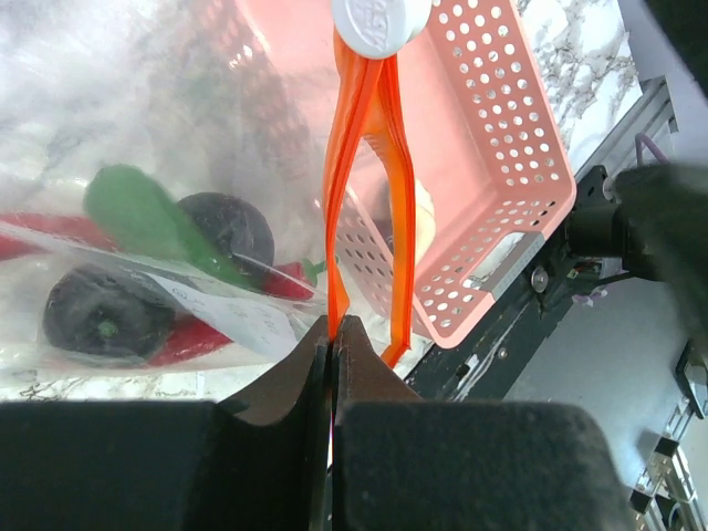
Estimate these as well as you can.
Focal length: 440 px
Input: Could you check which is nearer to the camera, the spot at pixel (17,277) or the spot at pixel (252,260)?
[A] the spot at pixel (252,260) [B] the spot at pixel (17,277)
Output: B
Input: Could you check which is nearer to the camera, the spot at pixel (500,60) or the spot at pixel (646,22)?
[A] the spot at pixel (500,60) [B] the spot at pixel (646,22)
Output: A
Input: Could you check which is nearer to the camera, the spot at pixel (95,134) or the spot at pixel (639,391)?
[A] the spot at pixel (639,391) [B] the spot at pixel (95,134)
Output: B
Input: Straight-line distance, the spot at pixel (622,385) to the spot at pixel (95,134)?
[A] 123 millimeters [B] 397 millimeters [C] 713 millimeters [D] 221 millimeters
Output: C
